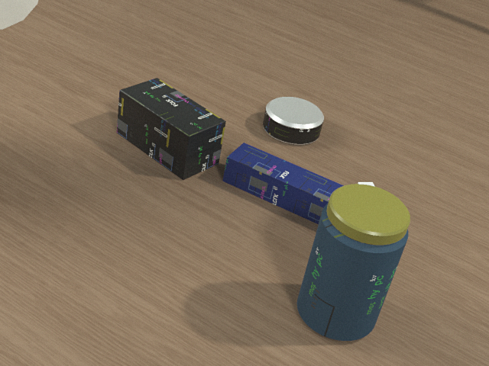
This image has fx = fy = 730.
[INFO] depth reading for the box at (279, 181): 899 mm.
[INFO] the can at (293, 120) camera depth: 1027 mm.
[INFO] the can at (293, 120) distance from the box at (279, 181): 156 mm.
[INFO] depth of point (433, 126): 1154 mm.
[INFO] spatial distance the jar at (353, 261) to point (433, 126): 536 mm.
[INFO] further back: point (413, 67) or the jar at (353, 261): Point (413, 67).
